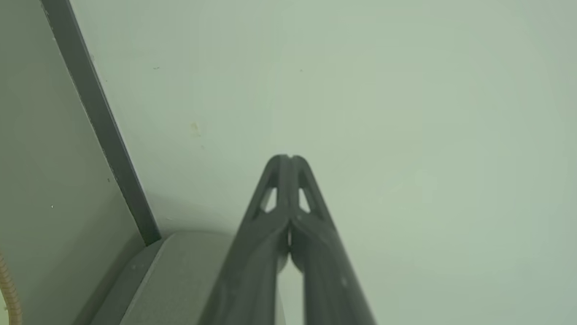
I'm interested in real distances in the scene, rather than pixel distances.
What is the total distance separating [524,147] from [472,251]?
0.263m

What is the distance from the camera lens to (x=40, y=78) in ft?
1.953

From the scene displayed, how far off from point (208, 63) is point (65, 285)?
49.0 cm

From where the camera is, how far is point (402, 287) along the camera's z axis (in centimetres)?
86.2

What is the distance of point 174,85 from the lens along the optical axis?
2.149 ft

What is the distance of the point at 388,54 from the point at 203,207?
51.1 cm

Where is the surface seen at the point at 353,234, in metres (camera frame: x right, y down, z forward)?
(0.147, 0.162, 0.796)

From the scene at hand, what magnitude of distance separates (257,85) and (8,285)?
0.454m

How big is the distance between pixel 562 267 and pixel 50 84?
1.088m

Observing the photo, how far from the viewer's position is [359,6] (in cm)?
54.4

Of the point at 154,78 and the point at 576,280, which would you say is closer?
the point at 154,78

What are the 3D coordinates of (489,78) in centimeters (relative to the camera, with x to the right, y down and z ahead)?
(33.0, -13.7, 57.3)

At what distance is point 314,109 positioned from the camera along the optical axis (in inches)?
25.47

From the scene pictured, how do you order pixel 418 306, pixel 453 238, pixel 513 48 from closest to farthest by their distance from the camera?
pixel 513 48, pixel 453 238, pixel 418 306

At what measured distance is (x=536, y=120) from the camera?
59.6 centimetres

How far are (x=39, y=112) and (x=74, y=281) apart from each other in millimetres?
325

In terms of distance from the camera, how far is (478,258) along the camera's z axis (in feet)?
2.552

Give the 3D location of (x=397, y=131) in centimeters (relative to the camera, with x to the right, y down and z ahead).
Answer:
(20.1, -5.6, 65.0)

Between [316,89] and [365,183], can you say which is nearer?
[316,89]

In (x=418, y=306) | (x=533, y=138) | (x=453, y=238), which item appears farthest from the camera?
(x=418, y=306)

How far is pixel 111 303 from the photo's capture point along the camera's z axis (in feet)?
2.223

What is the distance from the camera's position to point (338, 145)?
0.681 metres

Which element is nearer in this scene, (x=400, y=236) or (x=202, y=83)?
(x=202, y=83)
